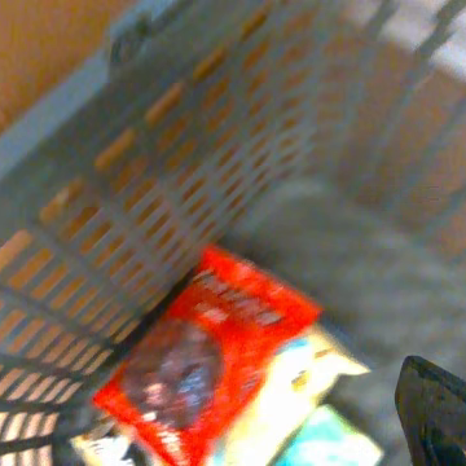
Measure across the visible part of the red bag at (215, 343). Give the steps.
Real size ≈ 15.5 cm
Opposite edges: (143, 439), (266, 276)
Size in the image = √((266 - 143)² + (439 - 276)²) = 204 px
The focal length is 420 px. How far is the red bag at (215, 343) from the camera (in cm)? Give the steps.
Depth = focal length × real size / size in the image = 420 × 15.5 / 204 = 31.9 cm
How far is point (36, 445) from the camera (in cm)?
32.6
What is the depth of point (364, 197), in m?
0.385
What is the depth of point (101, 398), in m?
0.328
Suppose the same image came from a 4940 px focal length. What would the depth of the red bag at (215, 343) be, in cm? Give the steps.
Depth = focal length × real size / size in the image = 4940 × 15.5 / 204 = 375.3 cm
